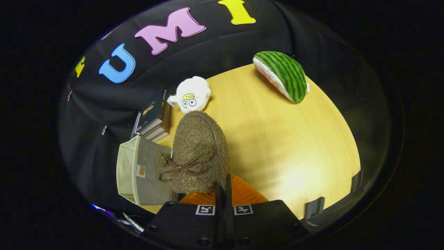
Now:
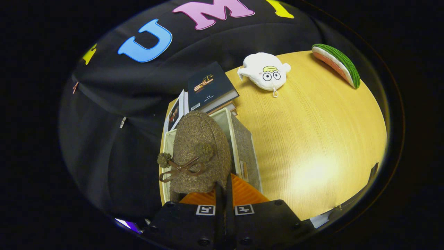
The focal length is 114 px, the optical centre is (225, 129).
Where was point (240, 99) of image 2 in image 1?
[173, 122]
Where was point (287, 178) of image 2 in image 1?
hidden
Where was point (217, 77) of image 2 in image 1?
[156, 104]
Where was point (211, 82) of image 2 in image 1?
[151, 109]
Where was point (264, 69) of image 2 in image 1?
[183, 98]
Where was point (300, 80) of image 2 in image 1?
[225, 101]
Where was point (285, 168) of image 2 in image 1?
hidden
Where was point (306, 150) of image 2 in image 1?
hidden
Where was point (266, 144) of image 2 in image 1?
hidden
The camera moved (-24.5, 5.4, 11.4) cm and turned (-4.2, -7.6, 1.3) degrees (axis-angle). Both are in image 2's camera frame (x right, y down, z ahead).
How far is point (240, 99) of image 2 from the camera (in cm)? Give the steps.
Match in image 1: (173, 122)
Lens distortion: too large to triangulate
Depth ≈ 44.3 cm
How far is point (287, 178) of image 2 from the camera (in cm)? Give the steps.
Match in image 1: hidden, so can't triangulate
Depth ≈ 24.2 cm
